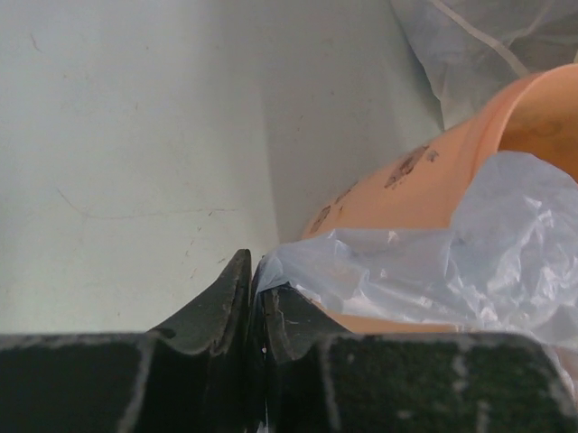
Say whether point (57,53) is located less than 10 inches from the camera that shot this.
No

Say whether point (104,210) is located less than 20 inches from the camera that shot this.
Yes

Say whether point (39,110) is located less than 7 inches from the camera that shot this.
No

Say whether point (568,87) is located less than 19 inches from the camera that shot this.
Yes

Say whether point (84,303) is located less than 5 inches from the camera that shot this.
No

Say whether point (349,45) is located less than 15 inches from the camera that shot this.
No

